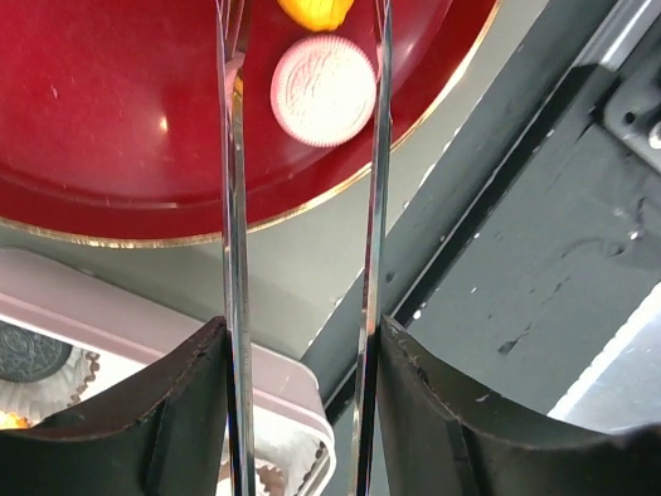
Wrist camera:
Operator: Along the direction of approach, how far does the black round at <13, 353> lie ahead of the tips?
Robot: 2.9 cm.
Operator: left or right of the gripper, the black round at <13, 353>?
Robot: Left.
